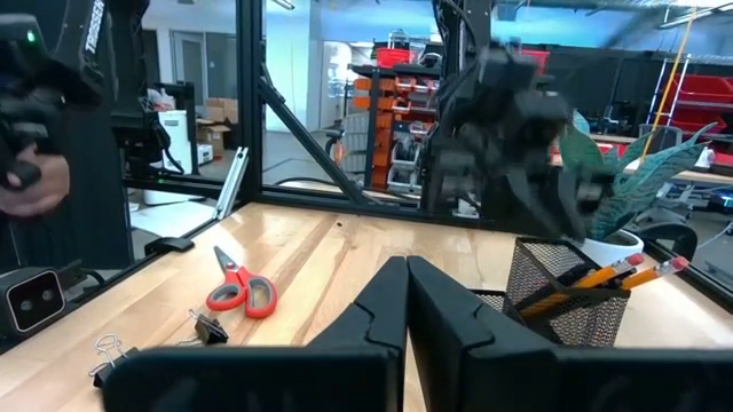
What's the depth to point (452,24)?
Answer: about 55.6 centimetres
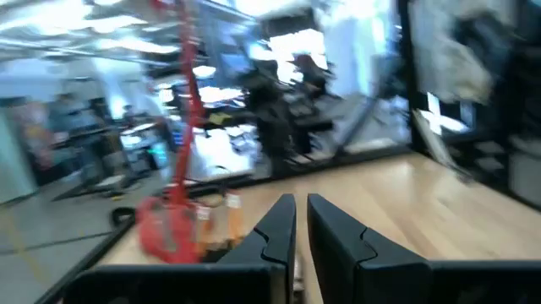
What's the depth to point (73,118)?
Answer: about 404.8 centimetres
